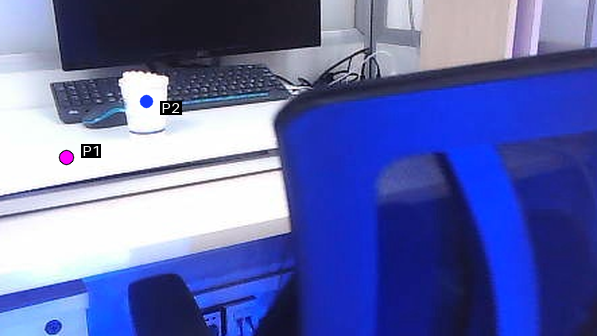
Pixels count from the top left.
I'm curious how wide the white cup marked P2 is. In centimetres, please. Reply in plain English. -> To fit around the white cup marked P2, the fingers should spread 7.0 cm.
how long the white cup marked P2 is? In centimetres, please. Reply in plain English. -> From one end to the other, the white cup marked P2 is roughly 10.0 cm.
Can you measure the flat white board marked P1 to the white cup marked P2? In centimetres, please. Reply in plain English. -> The distance separating the flat white board marked P1 and the white cup marked P2 is roughly 15.4 cm.
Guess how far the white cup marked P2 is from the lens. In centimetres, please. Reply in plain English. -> The camera is separated from the white cup marked P2 by 95.9 cm.
